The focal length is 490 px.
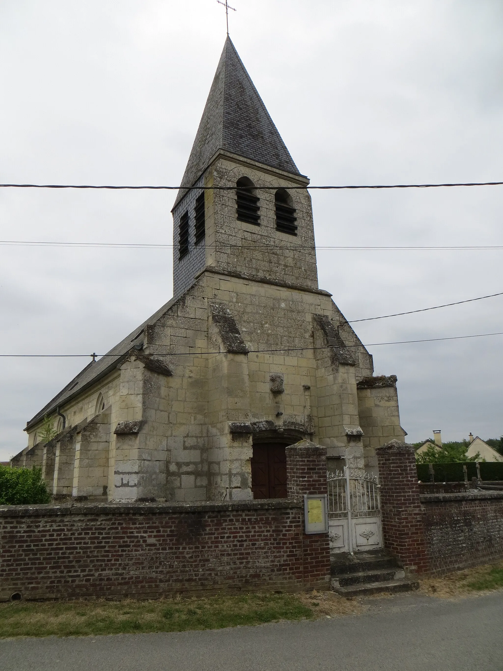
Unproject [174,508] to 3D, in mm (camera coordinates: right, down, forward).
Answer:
(-1100, 2481, 7008)

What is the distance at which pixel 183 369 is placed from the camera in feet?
38.4

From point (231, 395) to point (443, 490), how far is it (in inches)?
454

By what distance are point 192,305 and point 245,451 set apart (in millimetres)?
3948

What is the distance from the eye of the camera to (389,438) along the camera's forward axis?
527 inches

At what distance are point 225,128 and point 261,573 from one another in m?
13.1

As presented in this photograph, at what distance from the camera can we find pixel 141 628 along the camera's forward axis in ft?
19.1

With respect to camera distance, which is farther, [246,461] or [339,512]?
[246,461]

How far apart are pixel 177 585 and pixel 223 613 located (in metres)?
0.85

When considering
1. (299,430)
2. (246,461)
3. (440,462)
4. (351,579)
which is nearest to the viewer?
(351,579)

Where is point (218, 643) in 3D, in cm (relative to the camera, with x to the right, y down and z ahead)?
(-37, 345, 549)

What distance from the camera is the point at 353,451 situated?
12.0 m

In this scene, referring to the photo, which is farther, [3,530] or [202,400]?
[202,400]

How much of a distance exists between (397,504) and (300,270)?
7882 millimetres

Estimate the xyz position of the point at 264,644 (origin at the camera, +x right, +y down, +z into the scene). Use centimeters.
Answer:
(15, 348, 550)

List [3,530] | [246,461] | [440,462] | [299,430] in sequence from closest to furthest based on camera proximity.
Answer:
[3,530], [246,461], [299,430], [440,462]

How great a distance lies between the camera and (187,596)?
22.1 ft

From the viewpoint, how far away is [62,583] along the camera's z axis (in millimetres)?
6441

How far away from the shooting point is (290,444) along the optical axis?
1299cm

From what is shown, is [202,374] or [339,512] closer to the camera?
[339,512]

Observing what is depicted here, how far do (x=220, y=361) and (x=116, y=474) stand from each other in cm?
336

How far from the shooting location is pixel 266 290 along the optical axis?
13.5 m

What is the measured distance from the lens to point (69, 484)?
14.3 metres
